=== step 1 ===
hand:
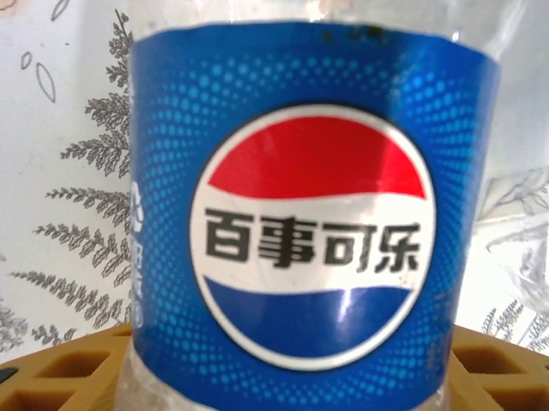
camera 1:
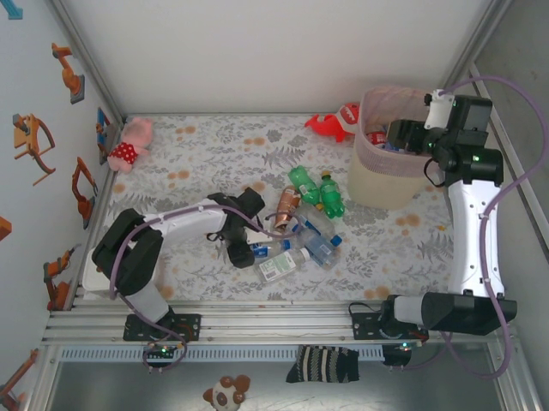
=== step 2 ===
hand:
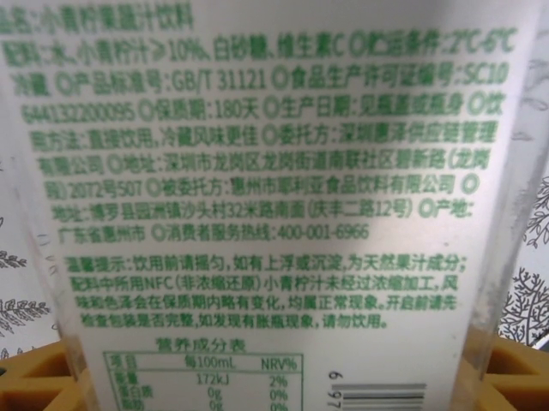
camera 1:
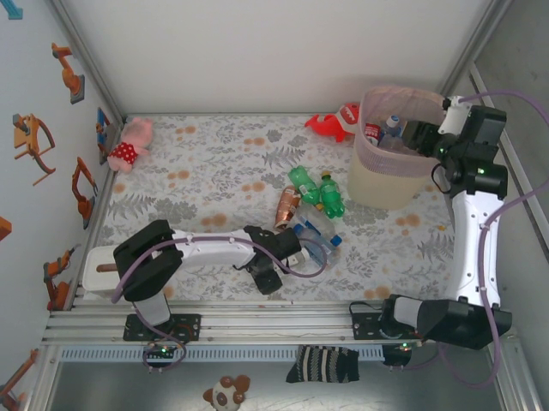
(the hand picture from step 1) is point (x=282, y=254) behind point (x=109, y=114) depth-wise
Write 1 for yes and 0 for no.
0

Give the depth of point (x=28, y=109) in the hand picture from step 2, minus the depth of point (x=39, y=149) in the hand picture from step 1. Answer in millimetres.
-52 mm

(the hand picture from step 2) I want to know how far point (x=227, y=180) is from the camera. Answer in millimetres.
About 40 mm

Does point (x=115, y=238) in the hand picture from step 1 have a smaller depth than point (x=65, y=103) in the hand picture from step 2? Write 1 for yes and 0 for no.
0

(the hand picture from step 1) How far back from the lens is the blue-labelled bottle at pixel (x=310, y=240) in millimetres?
About 46 mm

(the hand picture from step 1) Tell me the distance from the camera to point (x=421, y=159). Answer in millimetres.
About 47 mm

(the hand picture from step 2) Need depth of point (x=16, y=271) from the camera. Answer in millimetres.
About 95 mm

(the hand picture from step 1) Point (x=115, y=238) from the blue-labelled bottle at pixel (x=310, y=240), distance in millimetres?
About 76 mm

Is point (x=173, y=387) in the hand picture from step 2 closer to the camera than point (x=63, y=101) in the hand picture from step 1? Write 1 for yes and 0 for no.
1

